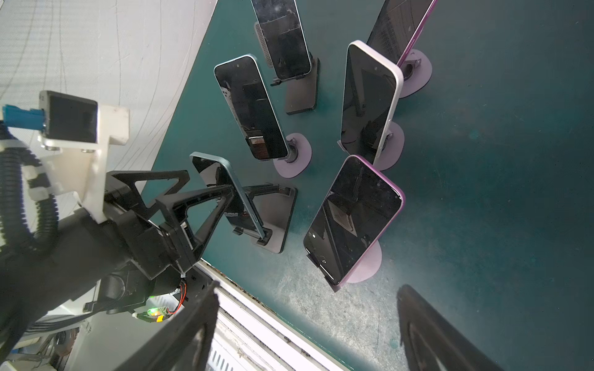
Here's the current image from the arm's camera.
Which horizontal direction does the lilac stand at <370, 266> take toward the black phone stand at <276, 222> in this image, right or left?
left
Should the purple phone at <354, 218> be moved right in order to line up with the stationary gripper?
no
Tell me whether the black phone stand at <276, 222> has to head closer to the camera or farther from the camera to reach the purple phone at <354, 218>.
closer
